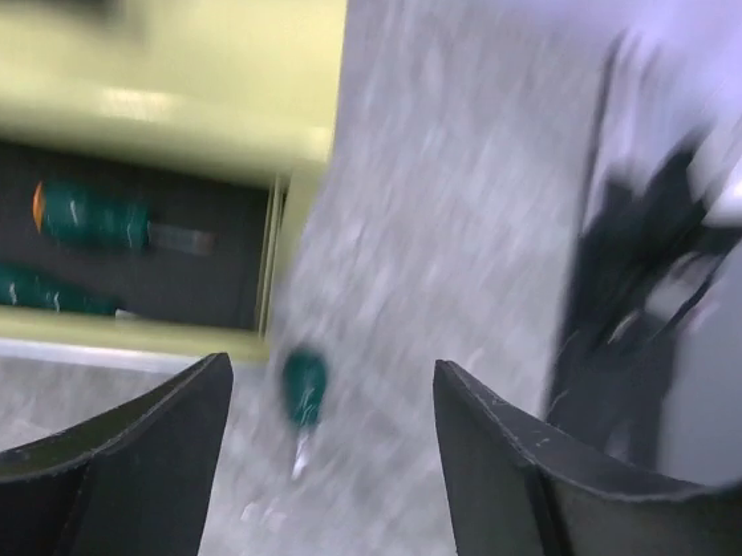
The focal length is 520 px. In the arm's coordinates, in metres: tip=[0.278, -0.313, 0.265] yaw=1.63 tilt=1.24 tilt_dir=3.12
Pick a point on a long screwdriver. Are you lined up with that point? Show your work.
Long screwdriver: at (76, 215)
Where the gripper would land, going straight down: (266, 447)
Offset right in the image ≈ -0.123 m
Offset up in the image ≈ 0.116 m
Image right, in the arm's axes = (cos(yaw), sin(yaw)) = (cos(1.63), sin(1.63)) = (-0.059, 0.998)
Image up, in the arm's axes = (-sin(yaw), cos(yaw)) = (-0.998, -0.059)
Move = offset right × image right + offset up × image up = -0.123 × (-0.059, 0.998) + 0.116 × (-0.998, -0.059) = (-0.109, -0.130) m
Target = tip + move = (0.278, -0.313) + (-0.109, -0.130) = (0.169, -0.443) m
Length of the move = √((-0.109)² + (-0.130)²) = 0.170 m
Lined up (within 0.02 m)? 0.170 ≥ 0.02, so no
